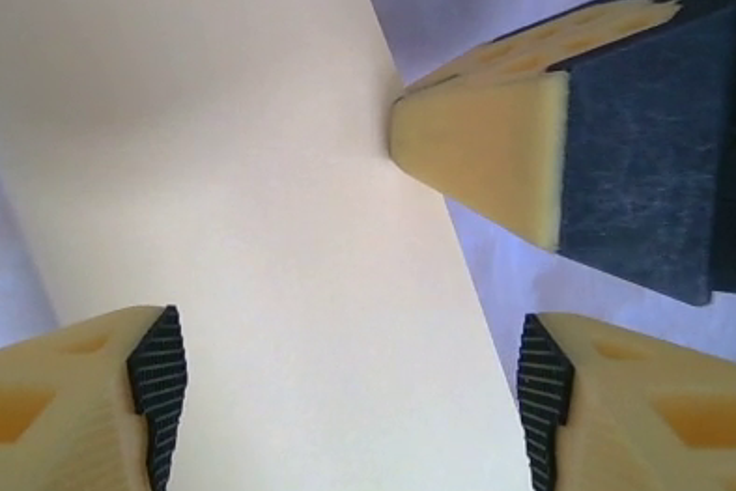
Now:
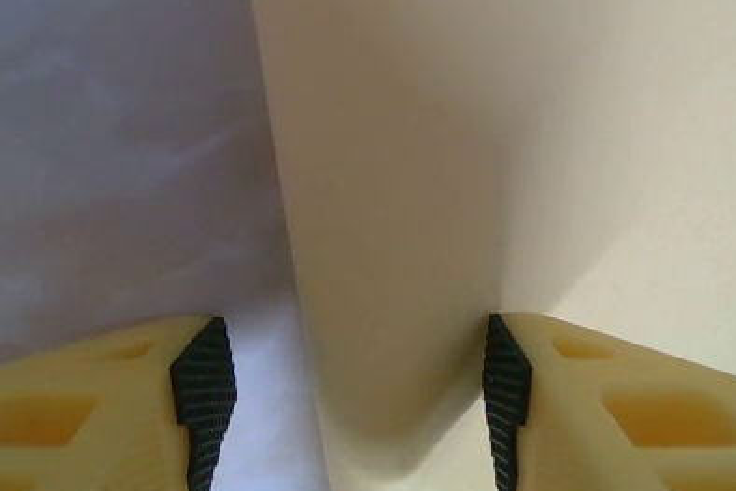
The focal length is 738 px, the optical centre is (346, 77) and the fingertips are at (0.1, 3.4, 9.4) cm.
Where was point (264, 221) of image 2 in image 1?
[15, 260]
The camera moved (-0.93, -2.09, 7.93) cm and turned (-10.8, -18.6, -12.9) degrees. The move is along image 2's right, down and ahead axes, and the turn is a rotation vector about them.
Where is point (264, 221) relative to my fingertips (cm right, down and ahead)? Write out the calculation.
In image 1: (15, 260)
Lens distortion: small
Corrected for the turn = (15, 260) rotated by (10.8, 18.6, 12.9) degrees = (263, 64)
Shift in y = 64 - 221 = -157 px
Pixels from centre = 64 - 77 = -13 px
Depth = (focal length × move down - pixels from centre × move ahead) / shift = (738 × (-2.09) - (-13) × 7.93) / (-157) = (-1542.42 - (-103.09)) / (-157) = -1439.33 / (-157) = 9.2 cm
Right of the camera = (x - centre x) × depth / focal length = (264 - 346) × 9.2 / 738 = -1.0 cm
Down from the camera = (y - centre y) × depth / focal length = (221 - 77) × 9.2 / 738 = 1.8 cm
Offset = (right, down, depth) - fingertips = (-1.0, 1.8, 9.2) - (0.1, 3.4, 9.4) = (-1.1, -1.6, -0.2) cm
Between the fingers? maybe
